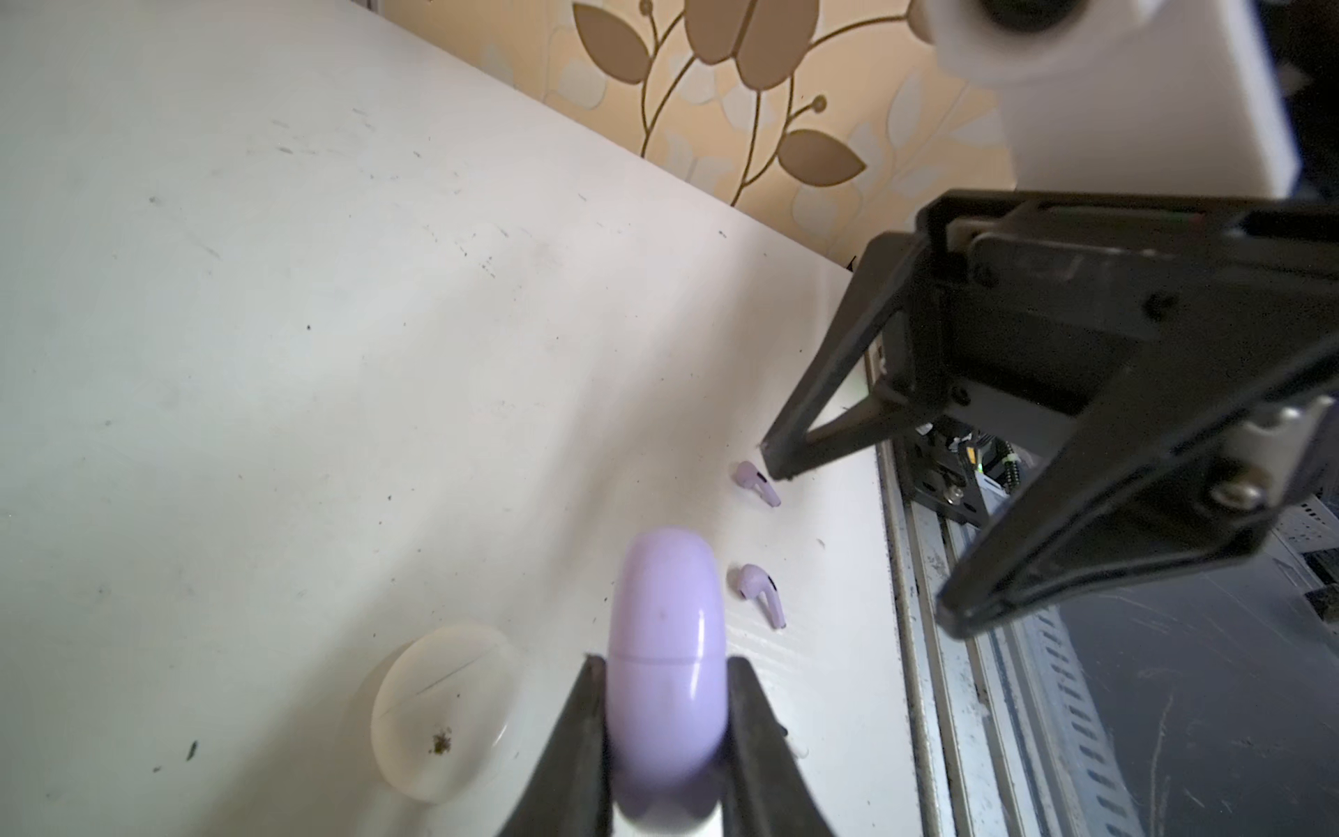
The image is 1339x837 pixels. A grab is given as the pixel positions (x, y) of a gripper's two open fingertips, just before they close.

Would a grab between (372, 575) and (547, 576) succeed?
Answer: No

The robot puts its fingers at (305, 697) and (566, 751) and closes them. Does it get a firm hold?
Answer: Yes

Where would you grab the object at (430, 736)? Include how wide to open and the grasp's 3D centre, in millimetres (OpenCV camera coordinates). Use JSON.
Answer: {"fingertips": [[335, 719], [545, 702]], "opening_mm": 66, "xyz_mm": [-76, 95, 161]}

